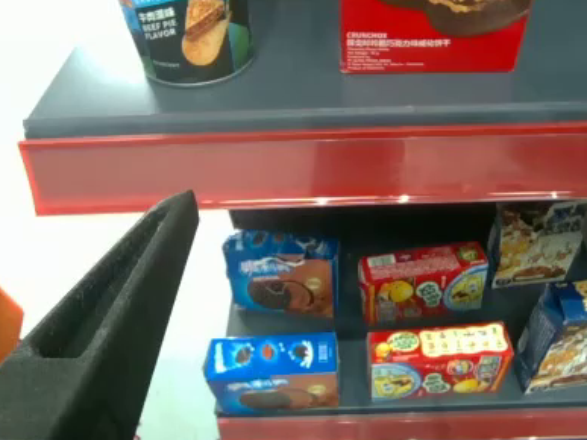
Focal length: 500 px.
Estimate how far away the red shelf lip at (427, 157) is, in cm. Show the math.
True size ≈ 3.9 cm
Endpoints: (427, 125), (429, 201)
Size in the image = √((429 − 427)² + (201 − 125)²) = 76 px
Distance from the camera = focal length × true size ÷ size in the image = 500 × 3.9 ÷ 76 = 25.7 cm
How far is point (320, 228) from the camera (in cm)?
63.1
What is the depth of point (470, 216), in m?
0.639
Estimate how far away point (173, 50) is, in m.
0.252
